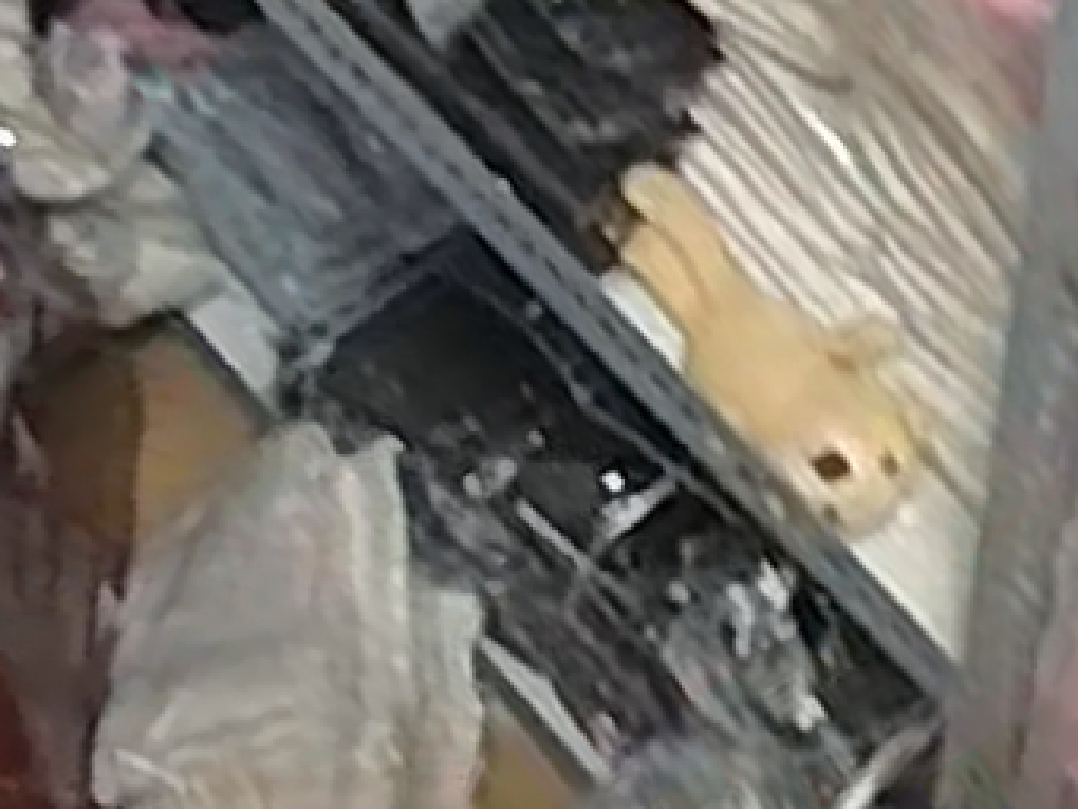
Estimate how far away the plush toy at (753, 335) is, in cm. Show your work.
Edges: (622, 181), (917, 476)
Physical size ≈ 17.9 cm
Size in pixels = √((917 − 622)² + (476 − 181)²) = 417 px
Focal length ≈ 2430 px
Depth = focal length × physical size ÷ size in pixels = 2430 × 17.9 ÷ 417 = 104.3 cm
